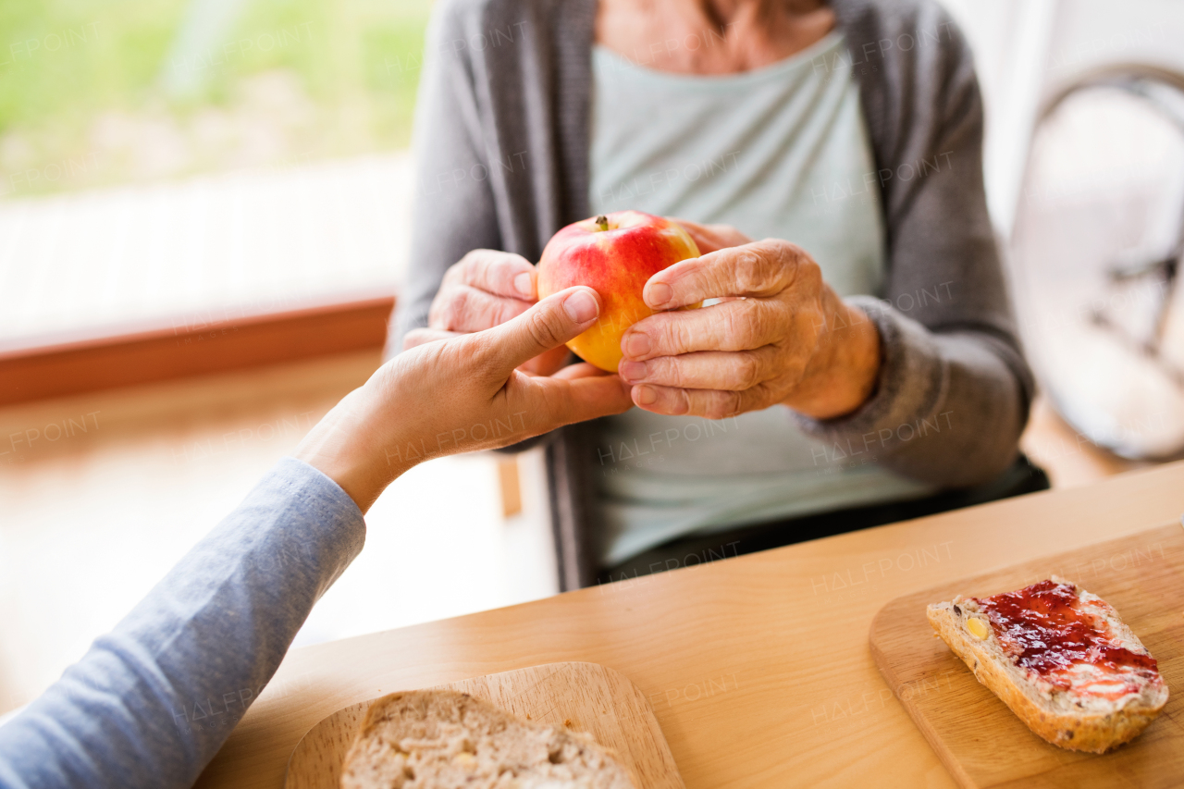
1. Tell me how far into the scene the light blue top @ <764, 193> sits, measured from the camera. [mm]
705 mm
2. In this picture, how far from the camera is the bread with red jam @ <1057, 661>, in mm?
428 mm
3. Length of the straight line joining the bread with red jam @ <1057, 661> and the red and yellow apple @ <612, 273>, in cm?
27 cm
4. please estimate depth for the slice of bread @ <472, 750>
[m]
0.40 m
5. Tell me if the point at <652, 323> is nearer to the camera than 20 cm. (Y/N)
N
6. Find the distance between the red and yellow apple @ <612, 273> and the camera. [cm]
48 cm
